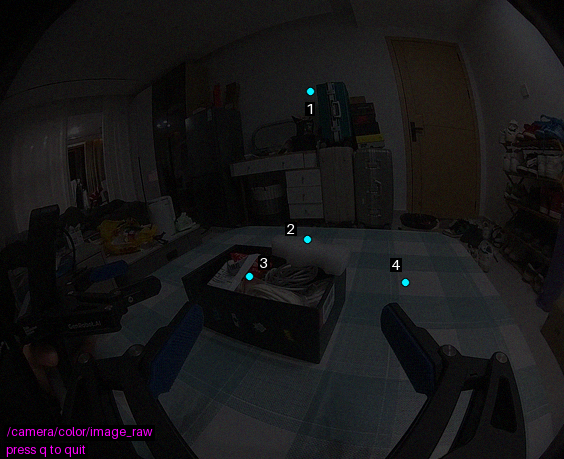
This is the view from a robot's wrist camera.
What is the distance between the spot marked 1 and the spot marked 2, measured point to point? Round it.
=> It's about 244 cm.
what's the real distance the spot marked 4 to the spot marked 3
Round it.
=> Close to 25 cm.
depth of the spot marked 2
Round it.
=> Somewhere near 25 cm.
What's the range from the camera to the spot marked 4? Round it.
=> The spot marked 4 sits about 32 cm away.
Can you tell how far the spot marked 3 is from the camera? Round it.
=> Its depth is about 25 cm.
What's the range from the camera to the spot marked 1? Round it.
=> About 199 cm.
